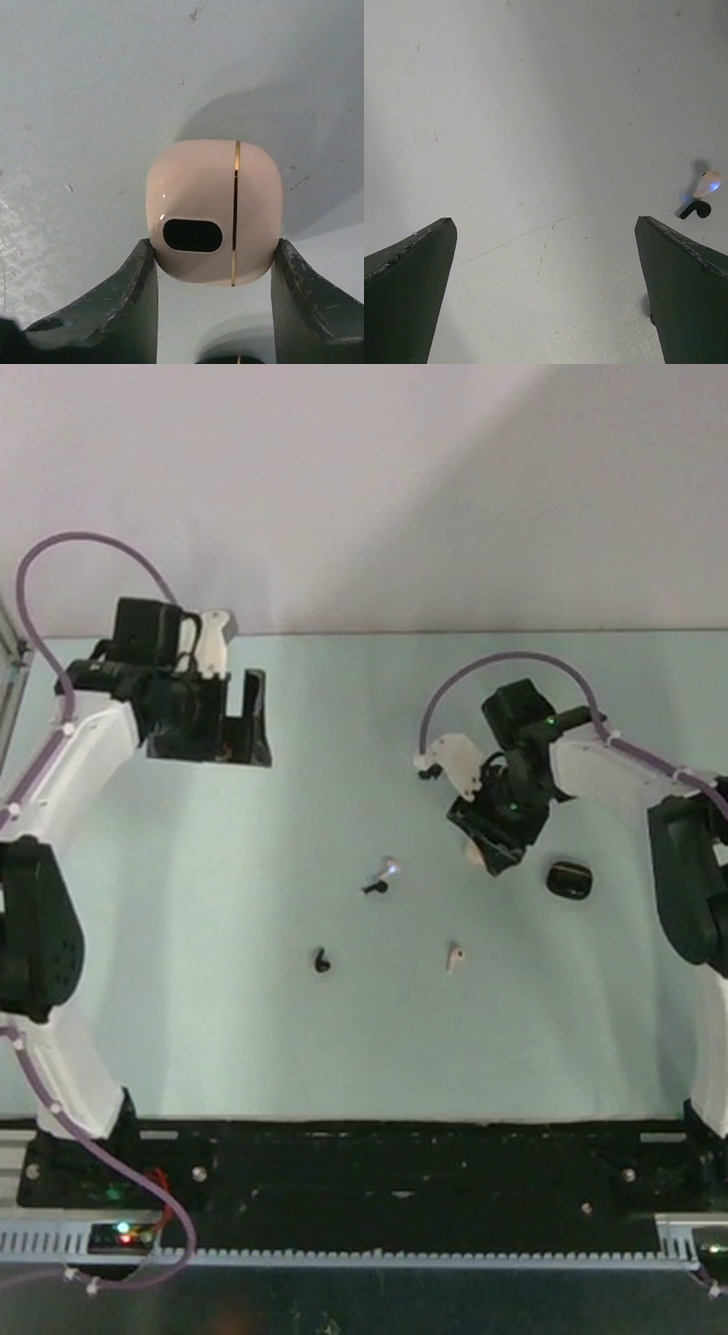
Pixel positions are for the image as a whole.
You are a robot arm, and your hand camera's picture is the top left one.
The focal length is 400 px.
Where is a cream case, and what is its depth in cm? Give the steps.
Position in the image: (214, 214)
Opposite edges: (211, 284), (216, 140)
Span in pixels = sqrt((216 - 211)**2 + (284 - 140)**2) = 144 px
Real span ~ 4.9 cm
Distance = focal length * real span / span in pixels = 400 * 4.9 / 144 = 13.6 cm
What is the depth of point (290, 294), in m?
0.094
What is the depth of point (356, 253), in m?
0.158
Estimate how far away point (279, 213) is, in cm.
13.0
